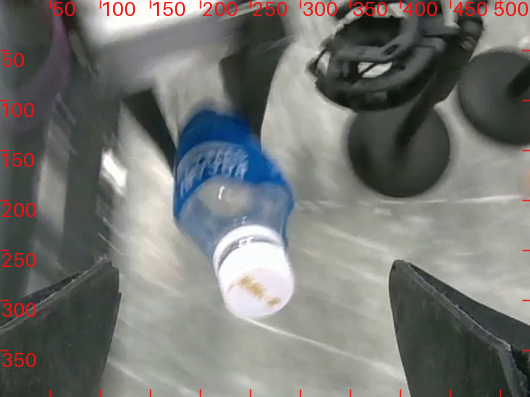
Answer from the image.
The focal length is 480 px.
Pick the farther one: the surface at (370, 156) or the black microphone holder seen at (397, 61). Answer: the surface at (370, 156)
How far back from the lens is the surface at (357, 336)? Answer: 0.425 m
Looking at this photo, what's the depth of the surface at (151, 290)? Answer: 0.437 m
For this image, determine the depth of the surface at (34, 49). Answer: 0.510 m
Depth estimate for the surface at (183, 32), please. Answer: 0.149 m
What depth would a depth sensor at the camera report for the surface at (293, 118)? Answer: 0.490 m
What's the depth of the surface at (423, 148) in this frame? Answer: 0.461 m
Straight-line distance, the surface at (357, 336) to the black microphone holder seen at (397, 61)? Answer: 0.245 m
